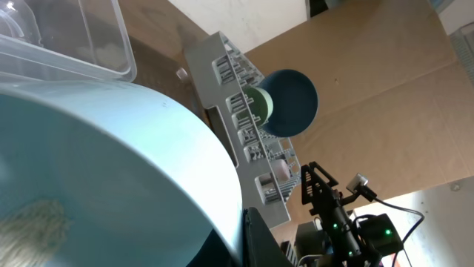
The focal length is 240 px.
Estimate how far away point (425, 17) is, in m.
0.895
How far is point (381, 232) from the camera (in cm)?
47.6
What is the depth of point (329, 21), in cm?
100.2
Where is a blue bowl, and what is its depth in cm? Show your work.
Pixel: (290, 88)
Opposite edges: (285, 70), (293, 135)
Apparent size = √((293 - 285)² + (135 - 70)²) = 65 px
Real size ≈ 18.9 cm
Distance from the camera = focal length · real size / apparent size = 240 · 18.9 / 65 = 69.8 cm
